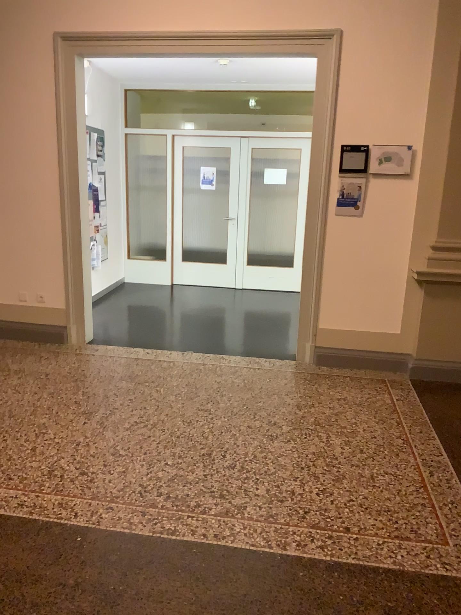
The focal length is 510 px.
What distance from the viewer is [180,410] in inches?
134

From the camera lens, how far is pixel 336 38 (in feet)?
12.5

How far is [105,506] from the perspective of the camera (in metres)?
2.38

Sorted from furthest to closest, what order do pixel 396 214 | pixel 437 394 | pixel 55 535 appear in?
pixel 396 214 > pixel 437 394 > pixel 55 535

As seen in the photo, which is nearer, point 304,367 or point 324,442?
point 324,442

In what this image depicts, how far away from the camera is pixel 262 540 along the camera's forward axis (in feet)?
7.18

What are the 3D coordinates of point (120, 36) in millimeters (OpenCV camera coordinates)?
(-861, -2080, 4020)

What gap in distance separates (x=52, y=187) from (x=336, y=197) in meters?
2.39

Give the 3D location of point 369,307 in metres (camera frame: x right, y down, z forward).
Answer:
(1.16, 0.06, 4.23)

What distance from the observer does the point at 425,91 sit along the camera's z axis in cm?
381

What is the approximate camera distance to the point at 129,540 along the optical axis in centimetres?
217

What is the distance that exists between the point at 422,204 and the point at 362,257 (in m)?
0.60

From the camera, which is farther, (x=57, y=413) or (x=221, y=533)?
(x=57, y=413)

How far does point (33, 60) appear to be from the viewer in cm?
420

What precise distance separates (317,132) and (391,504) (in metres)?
2.74

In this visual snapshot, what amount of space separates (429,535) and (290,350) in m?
2.47

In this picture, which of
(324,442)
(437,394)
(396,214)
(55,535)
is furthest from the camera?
(396,214)

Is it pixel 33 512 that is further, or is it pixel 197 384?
pixel 197 384

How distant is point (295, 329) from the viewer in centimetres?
454

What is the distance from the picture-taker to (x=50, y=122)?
4266 mm

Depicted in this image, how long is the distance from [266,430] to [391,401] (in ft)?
3.37

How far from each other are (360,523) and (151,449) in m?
1.21

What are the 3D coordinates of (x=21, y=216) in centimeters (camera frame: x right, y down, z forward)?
(-184, -75, 452)
